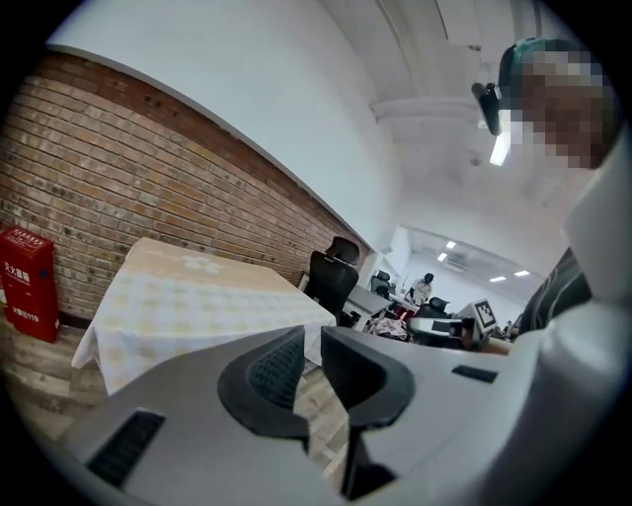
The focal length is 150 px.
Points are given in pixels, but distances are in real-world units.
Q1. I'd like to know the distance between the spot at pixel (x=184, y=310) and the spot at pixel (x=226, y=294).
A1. about 18.0 centimetres

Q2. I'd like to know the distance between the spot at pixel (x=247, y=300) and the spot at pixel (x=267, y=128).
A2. about 94.5 centimetres

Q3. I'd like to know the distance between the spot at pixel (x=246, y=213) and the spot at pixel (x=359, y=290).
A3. about 169.7 centimetres

